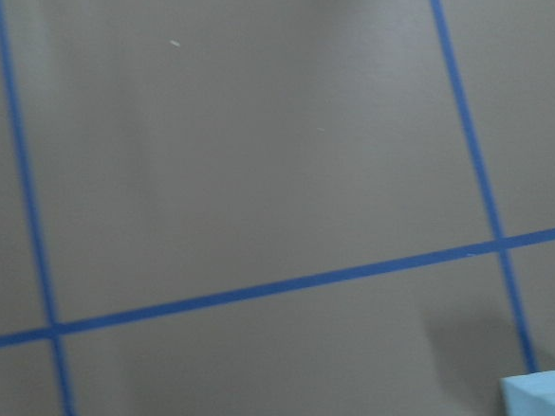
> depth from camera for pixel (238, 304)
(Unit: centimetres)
~40.5 centimetres
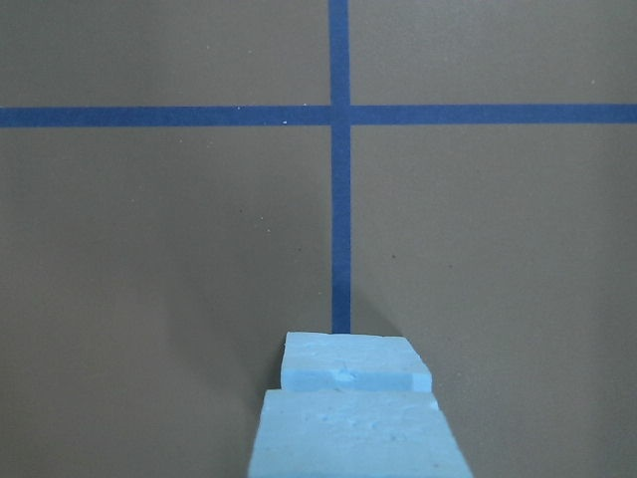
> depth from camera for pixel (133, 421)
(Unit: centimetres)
~24.5 centimetres
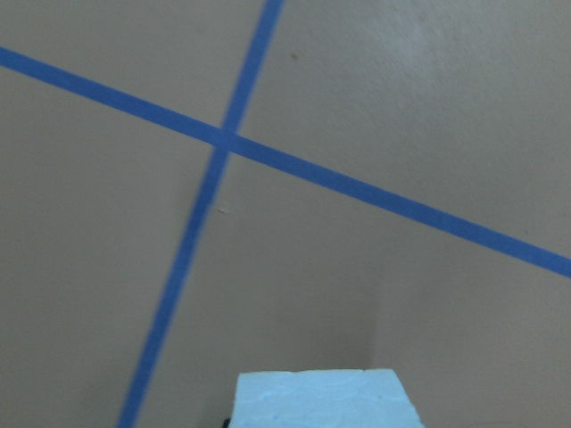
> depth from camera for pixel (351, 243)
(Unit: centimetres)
~23.6 centimetres
